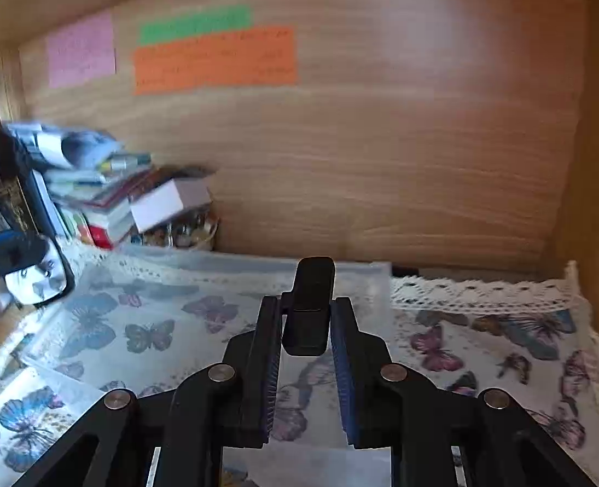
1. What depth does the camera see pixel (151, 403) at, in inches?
~2.8 in
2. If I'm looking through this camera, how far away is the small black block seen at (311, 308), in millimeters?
~124 mm
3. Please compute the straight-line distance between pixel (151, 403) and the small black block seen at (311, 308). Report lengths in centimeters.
~6.9 cm
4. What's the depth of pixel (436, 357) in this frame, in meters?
~0.263 m
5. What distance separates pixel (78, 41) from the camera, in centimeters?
~32.4 cm
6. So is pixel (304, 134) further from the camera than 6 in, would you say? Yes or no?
Yes
